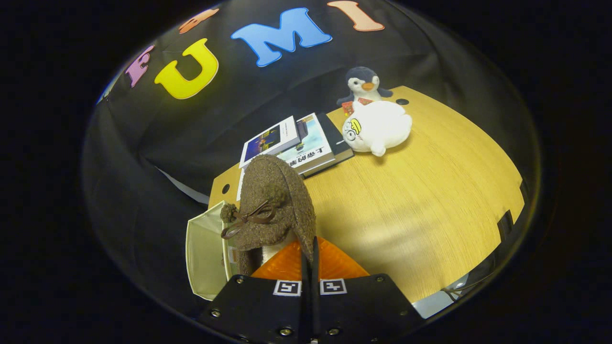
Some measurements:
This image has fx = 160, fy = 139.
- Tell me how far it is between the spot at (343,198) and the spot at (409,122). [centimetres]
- Close to 28.9 centimetres.
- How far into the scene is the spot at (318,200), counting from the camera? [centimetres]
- 40.7 centimetres, roughly.
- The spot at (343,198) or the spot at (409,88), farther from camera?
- The spot at (409,88) is farther.
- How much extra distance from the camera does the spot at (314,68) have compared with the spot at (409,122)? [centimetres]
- Close to 18.0 centimetres.
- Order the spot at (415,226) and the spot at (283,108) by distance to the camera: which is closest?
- The nearer one is the spot at (415,226).
